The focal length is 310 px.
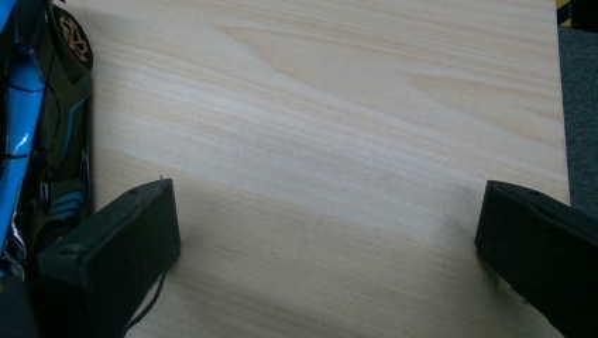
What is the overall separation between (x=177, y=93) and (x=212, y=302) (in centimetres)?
8.1

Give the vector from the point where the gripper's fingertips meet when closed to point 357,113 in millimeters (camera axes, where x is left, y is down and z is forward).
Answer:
(-14, -28, 6)

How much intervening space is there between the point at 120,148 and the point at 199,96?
35 millimetres

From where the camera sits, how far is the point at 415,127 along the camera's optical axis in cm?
11.6

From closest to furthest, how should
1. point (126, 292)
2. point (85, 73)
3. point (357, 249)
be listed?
point (126, 292) < point (357, 249) < point (85, 73)

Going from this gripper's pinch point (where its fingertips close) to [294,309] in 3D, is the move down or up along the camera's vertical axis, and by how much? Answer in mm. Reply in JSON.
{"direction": "down", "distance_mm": 35}

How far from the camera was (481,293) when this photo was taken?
0.302ft

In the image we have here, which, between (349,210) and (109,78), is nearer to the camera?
(349,210)

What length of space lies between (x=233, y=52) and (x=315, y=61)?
0.04 metres

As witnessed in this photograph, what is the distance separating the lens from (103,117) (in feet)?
0.39

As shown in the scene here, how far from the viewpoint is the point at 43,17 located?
10.3cm

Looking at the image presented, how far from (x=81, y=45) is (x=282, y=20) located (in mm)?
84

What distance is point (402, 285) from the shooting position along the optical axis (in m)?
0.09

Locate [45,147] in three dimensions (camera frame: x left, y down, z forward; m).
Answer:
(0.073, -0.006, 0.088)

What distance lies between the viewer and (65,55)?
0.356 feet

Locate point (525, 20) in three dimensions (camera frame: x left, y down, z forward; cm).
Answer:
(-10.4, -6.8, 13.9)

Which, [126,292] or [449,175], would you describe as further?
[449,175]

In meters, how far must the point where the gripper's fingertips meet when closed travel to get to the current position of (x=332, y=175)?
0.007

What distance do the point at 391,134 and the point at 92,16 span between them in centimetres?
14.7

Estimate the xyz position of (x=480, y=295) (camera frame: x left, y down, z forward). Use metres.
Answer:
(-0.055, 0.038, 0.092)

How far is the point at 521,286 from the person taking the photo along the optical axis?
72 millimetres

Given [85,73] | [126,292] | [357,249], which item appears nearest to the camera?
[126,292]

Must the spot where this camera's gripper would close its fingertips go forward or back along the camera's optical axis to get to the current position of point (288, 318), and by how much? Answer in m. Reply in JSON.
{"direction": "back", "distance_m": 0.023}

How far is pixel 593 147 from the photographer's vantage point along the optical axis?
0.82 meters

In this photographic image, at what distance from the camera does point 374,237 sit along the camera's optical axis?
0.10 m

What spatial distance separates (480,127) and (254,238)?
0.09 m

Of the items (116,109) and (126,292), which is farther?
(116,109)
